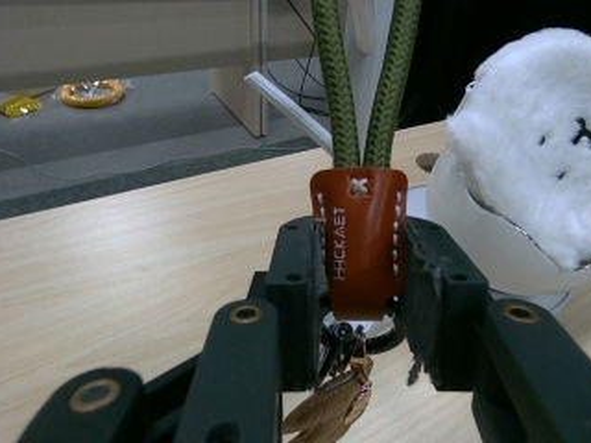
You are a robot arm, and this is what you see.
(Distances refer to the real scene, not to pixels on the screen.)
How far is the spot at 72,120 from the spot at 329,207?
Close to 195.0 cm.
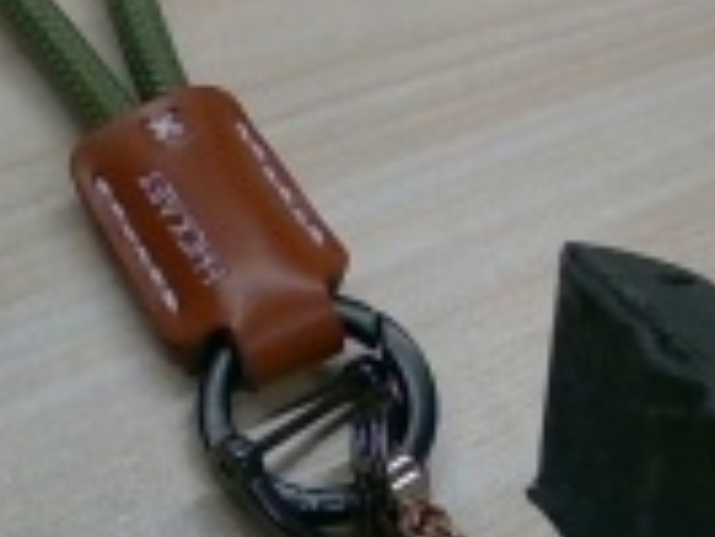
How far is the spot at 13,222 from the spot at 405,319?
Close to 5.2 cm.
